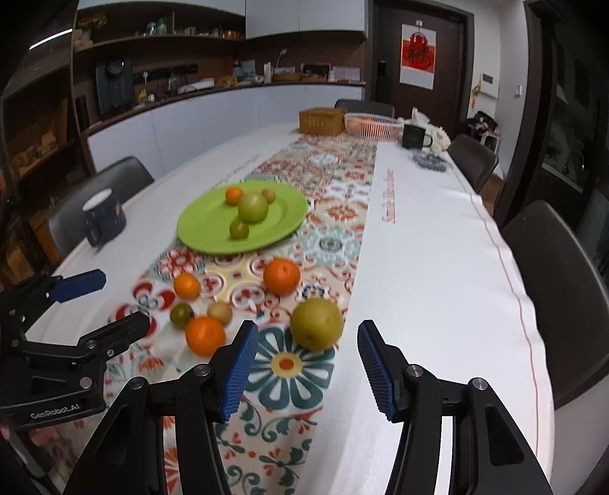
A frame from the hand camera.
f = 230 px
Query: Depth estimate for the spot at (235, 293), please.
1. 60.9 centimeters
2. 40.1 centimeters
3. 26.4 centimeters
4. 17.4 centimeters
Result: 3.
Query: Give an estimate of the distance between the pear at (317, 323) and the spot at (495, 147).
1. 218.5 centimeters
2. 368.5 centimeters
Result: 1.
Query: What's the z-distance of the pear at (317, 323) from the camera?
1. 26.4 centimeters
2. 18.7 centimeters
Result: 2.
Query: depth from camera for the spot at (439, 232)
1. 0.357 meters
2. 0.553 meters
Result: 1.
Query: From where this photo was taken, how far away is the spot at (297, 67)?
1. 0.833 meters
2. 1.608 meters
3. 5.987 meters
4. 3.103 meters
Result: 2.
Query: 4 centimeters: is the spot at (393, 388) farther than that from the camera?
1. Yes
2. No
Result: 1.
